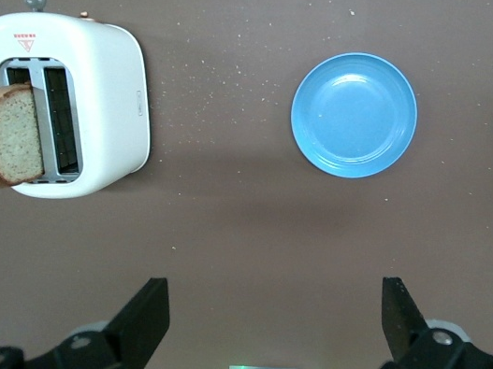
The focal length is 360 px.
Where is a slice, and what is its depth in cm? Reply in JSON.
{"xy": [19, 144], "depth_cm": 40.1}
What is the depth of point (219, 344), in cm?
68.0
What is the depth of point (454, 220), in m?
0.637
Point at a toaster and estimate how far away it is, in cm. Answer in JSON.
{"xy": [83, 65], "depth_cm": 41.4}
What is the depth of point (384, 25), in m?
0.567
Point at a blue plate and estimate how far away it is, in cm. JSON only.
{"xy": [354, 116], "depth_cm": 58.7}
